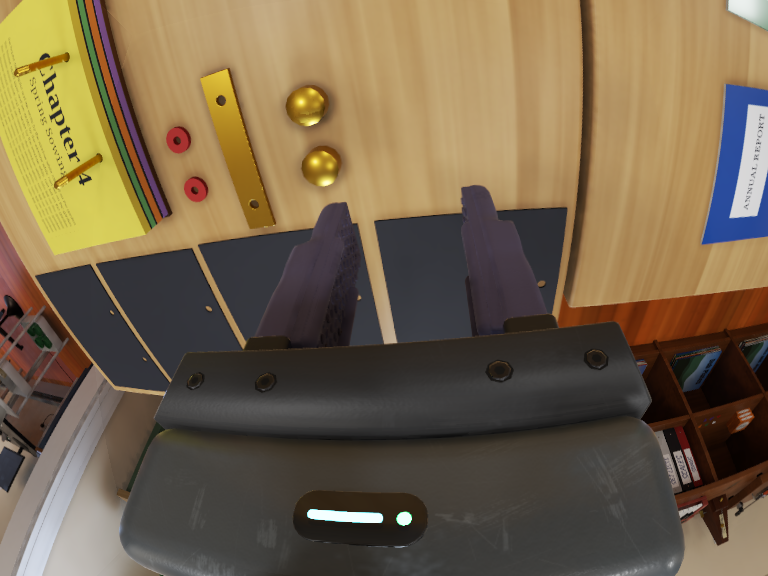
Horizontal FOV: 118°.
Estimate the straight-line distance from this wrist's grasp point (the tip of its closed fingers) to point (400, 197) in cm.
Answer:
10.5

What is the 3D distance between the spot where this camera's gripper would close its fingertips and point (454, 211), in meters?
0.113

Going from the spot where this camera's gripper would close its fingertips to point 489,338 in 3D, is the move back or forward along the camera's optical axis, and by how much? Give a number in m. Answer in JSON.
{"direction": "back", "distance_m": 0.085}

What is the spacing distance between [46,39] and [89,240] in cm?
16.9

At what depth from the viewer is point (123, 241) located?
0.291 m

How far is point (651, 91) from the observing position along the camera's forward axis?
0.179 m

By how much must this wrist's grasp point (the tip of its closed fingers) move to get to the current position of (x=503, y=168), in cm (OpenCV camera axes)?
(6.9, -5.2, 7.9)

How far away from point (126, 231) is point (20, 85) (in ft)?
0.524

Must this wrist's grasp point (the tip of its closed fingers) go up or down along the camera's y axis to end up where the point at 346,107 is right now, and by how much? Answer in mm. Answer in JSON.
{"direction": "up", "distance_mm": 86}

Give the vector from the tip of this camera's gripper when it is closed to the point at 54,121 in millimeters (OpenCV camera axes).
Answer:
(-252, -96, 27)

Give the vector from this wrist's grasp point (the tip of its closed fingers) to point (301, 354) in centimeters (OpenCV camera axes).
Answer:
(-2.6, 4.0, -7.9)

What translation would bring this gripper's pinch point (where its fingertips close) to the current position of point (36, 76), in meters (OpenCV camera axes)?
(-0.263, -0.127, 0.003)

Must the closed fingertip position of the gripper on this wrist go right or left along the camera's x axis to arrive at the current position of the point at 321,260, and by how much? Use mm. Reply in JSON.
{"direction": "left", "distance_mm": 29}

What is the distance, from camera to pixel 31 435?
1.982m

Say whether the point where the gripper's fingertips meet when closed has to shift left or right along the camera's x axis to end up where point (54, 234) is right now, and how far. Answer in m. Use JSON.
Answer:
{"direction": "left", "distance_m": 0.309}

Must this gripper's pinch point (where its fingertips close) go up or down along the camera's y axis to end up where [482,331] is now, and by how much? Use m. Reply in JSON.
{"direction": "down", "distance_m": 0.037}

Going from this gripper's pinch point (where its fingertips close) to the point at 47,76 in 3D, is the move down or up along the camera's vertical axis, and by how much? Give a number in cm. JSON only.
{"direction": "up", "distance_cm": 12.3}

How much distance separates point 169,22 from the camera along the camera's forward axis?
0.572ft

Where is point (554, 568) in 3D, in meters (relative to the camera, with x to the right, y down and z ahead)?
(0.021, 0.035, 0.034)

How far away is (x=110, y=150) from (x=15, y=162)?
13.3 centimetres
